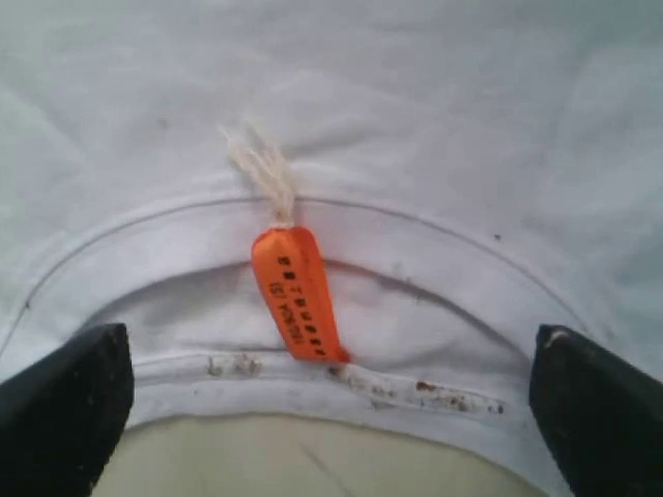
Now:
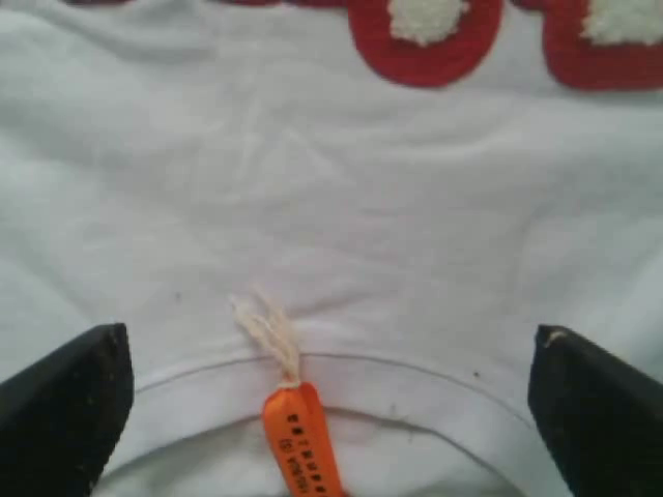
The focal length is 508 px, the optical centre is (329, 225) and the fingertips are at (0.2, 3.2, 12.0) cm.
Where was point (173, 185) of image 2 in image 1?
out of view
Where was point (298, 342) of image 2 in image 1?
[295, 183]
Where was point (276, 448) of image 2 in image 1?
[266, 293]
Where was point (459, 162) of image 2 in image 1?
out of view
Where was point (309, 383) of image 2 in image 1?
[306, 229]
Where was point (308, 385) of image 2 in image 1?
[304, 231]
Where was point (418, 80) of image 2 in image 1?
out of view
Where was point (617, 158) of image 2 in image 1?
out of view
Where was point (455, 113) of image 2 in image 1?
out of view
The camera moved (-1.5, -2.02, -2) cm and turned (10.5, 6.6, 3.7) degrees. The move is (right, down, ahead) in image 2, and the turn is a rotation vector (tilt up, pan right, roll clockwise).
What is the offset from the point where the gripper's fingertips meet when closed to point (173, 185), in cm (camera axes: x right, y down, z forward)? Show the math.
Same point in image 1: out of view, so can't triangulate
Depth by eye ≈ 14.4 cm
Right of the camera = (x - centre x) · depth / focal length = (173 - 329) · 14.4 / 508 = -4.4 cm
Down from the camera = (y - centre y) · depth / focal length = (185 - 225) · 14.4 / 508 = -1.1 cm
From the fingertips = (right, down, depth) - fingertips = (-4.4, -1.1, 14.4) - (0.2, 3.2, 12.0) = (-4.6, -4.3, 2.4) cm
Between the fingers? no
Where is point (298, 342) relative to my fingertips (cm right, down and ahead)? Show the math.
Same point in image 1: (295, 183)
Lens distortion: small
With the camera's turn undone = (295, 183) rotated by (-10.5, -6.6, -3.7) degrees = (236, 281)
Disparity in x = 236 - 298 = -62 px
Pixels from centre = 236 - 329 = -93 px
Depth = (focal length · move right - pixels from centre · move ahead) / disparity = (508 · (-1.5) - (-93) · (-2)) / (-62) = (-762 - 186) / (-62) = -948 / (-62) = 15.3 cm
Right of the camera = (x - centre x) · depth / focal length = (298 - 329) · 15.3 / 508 = -0.9 cm
Down from the camera = (y - centre y) · depth / focal length = (342 - 225) · 15.3 / 508 = 3.5 cm
From the fingertips = (right, down, depth) - fingertips = (-0.9, 3.5, 15.3) - (0.2, 3.2, 12.0) = (-1.1, 0.3, 3.3) cm
Between the fingers? no
